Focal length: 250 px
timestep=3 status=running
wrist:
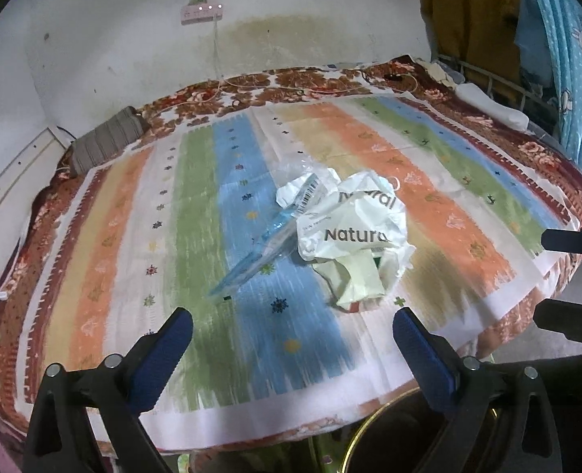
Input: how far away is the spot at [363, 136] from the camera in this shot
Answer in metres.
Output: About 0.596 m
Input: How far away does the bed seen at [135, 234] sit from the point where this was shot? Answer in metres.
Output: About 0.431 m
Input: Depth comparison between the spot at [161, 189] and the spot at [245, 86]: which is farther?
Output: The spot at [245, 86]
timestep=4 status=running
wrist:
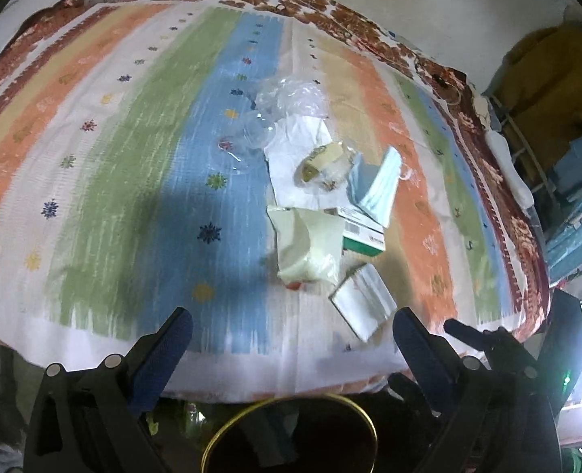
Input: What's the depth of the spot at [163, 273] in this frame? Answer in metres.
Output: About 0.198 m
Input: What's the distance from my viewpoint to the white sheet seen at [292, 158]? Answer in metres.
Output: About 0.282 m
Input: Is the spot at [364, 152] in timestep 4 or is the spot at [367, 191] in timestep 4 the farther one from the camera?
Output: The spot at [364, 152] in timestep 4
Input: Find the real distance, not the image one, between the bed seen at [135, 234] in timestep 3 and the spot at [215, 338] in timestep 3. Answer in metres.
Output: About 0.296 m
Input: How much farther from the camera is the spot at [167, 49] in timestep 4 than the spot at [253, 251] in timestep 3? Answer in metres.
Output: 0.059 m
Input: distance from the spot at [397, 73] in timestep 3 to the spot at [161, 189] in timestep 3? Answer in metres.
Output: About 1.133 m
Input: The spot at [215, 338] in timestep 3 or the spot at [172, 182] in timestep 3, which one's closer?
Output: The spot at [215, 338] in timestep 3
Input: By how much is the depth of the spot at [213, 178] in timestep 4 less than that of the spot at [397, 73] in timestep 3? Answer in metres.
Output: 0.672 m
